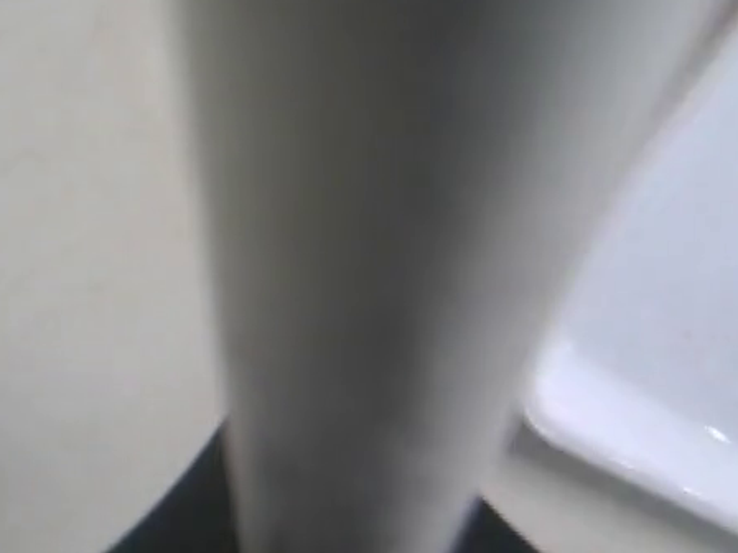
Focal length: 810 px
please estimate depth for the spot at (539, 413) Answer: approximately 7.4 inches
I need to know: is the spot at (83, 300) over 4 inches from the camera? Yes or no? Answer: yes
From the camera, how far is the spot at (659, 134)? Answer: approximately 6.5 inches
